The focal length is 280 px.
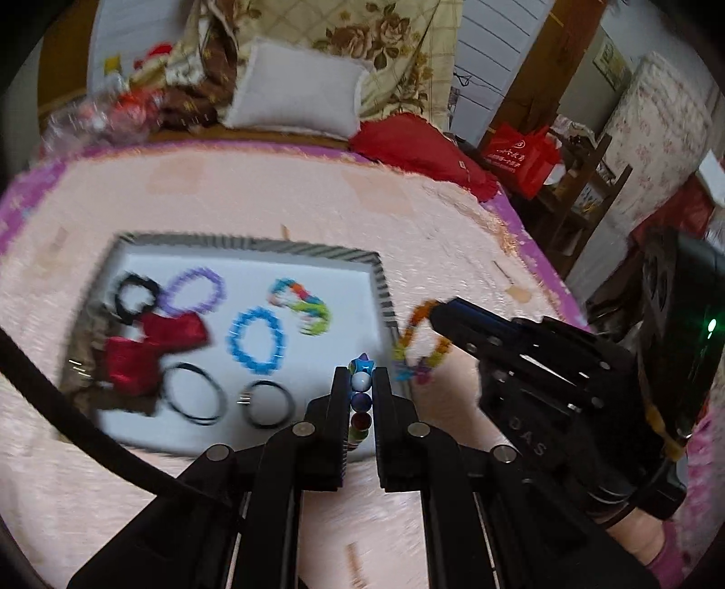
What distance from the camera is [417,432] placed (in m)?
0.077

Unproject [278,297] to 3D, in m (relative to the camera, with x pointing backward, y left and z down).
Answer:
(-0.287, 0.090, -0.007)

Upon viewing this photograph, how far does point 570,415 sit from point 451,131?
1281 millimetres

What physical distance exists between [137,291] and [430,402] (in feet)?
1.111

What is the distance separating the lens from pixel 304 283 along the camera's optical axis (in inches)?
12.17

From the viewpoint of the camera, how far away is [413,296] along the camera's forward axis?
0.357 m

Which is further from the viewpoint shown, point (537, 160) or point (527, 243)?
point (537, 160)

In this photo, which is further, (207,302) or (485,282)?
(485,282)

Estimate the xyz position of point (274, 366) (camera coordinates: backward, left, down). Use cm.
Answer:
(-24.2, 8.1, 5.7)

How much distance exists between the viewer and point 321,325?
28.4 cm

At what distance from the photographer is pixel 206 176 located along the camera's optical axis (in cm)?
38.6

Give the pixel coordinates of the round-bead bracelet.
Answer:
(361, 401)

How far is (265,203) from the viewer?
0.386 metres

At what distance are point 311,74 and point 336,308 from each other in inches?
31.34

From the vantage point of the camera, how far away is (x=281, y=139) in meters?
0.633

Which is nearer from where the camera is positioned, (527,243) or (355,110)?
(527,243)

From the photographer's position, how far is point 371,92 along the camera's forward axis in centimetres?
76.0

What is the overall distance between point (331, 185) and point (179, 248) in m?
0.289
